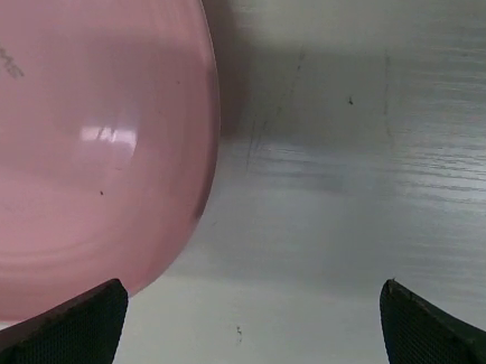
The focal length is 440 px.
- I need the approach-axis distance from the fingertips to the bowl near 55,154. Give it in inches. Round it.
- 2 in
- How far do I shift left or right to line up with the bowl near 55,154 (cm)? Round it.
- left by 8 cm
